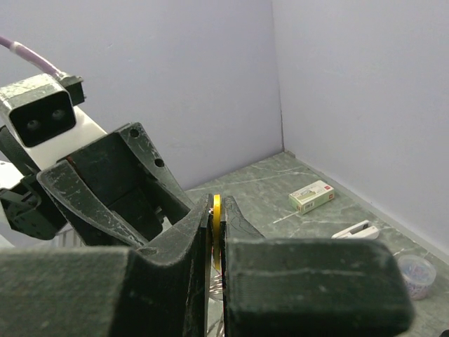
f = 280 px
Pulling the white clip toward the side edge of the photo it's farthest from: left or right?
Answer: Left.
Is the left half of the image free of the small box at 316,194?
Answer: Yes.
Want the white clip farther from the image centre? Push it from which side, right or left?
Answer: Left.
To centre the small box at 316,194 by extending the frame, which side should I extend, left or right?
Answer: Right.
